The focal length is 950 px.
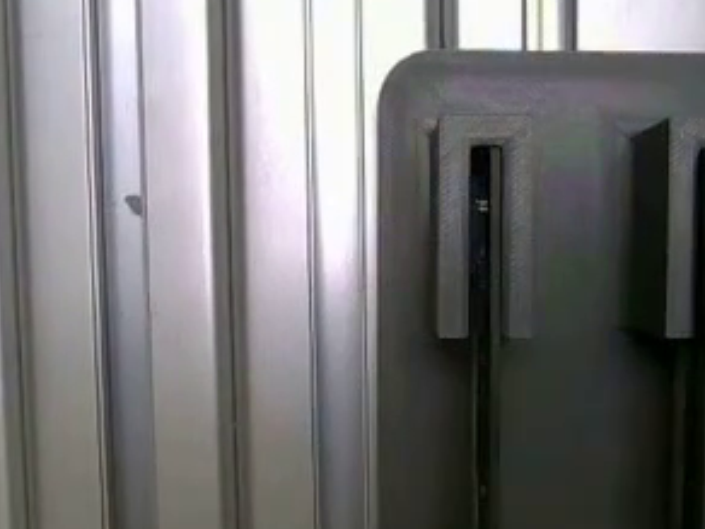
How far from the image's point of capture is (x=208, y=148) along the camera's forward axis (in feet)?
0.59

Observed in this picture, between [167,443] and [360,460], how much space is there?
0.04 m

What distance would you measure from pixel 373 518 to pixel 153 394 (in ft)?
0.15

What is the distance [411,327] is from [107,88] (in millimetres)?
72

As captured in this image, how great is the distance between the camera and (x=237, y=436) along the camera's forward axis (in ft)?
0.59

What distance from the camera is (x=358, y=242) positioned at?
0.588ft

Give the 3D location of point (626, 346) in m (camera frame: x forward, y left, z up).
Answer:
(0.168, -0.049, -0.015)

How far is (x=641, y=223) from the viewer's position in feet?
0.53

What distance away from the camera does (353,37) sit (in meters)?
0.18

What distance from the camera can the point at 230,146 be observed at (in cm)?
18.1

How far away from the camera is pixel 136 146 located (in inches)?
7.15

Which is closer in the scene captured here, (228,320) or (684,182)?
(684,182)

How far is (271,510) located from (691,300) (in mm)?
87

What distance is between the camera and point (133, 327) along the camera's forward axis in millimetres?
182

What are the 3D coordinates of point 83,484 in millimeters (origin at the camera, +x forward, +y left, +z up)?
(180, 51, -42)

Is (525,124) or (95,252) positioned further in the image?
(95,252)

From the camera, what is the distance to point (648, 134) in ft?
0.53

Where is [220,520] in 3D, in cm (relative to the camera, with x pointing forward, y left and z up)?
(17.9, 2.5, -4.9)

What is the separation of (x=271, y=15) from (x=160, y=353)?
66 millimetres

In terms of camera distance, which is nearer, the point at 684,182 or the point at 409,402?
the point at 684,182
